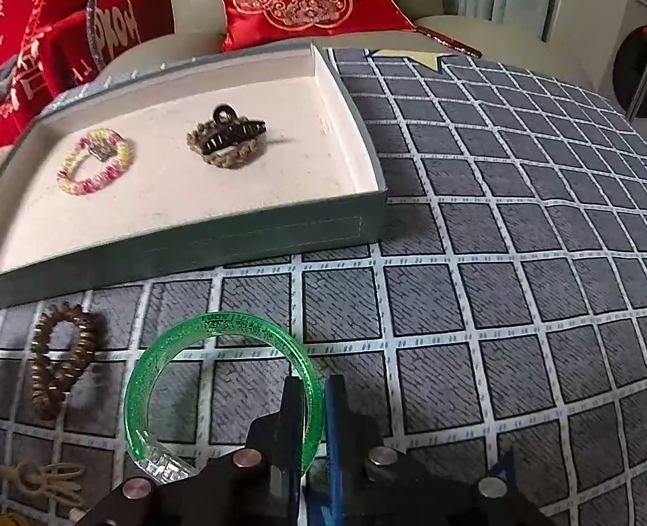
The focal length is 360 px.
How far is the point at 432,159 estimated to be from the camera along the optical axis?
0.226 m

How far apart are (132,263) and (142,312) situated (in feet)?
0.082

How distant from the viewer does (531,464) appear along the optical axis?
0.114 meters

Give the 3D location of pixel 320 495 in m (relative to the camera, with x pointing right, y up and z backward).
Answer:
(0.000, -0.086, -0.113)

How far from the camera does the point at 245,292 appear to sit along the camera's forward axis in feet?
0.549

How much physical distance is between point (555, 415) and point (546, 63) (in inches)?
27.60

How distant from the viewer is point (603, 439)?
116 millimetres

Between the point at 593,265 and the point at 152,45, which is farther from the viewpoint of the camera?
the point at 152,45

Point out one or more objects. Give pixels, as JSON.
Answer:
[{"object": "green bangle", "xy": [180, 361]}]

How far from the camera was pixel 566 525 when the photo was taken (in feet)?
0.311

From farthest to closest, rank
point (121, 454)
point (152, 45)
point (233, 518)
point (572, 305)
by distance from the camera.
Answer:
point (152, 45) → point (572, 305) → point (121, 454) → point (233, 518)

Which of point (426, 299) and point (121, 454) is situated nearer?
point (121, 454)

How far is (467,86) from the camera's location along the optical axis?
0.302 m

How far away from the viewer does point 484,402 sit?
133 millimetres

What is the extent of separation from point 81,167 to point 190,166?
0.360ft

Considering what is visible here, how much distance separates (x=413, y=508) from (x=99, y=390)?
14.9cm

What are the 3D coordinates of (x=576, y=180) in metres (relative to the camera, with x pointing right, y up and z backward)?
(0.196, 0.069, -0.222)

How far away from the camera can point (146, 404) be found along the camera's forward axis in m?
0.121
